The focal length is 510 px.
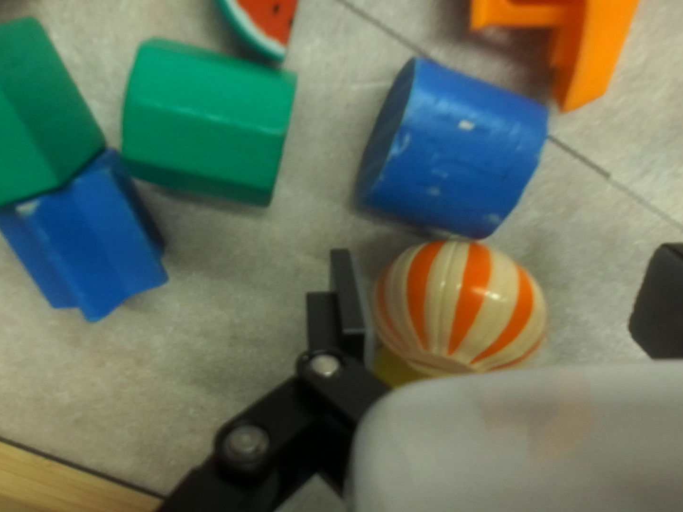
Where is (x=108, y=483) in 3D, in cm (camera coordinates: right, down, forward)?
(-11.1, 10.8, 23.7)

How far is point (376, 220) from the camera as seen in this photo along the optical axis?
179mm

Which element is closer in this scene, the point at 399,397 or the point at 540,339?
the point at 399,397

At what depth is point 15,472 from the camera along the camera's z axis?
22.2cm

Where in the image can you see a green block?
[208,124]

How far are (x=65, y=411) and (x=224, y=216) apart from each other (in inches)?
4.95

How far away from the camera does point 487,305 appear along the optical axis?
0.476 feet

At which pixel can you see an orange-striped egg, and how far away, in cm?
[459, 305], 14.6 cm

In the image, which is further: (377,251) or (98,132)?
(377,251)

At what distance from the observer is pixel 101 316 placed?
0.150 m

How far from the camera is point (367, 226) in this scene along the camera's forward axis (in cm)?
18.0

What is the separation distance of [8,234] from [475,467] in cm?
13.9

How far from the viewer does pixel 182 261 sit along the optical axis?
7.26 inches

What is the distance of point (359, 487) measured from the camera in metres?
0.071

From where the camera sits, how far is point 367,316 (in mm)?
118

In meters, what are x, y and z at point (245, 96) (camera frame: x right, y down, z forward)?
(-0.024, -0.040, 0.126)

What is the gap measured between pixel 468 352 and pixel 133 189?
114 mm

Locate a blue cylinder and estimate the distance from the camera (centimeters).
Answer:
[454, 147], 13.6 centimeters

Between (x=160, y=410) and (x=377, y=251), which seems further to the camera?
(x=160, y=410)

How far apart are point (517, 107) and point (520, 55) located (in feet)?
0.076
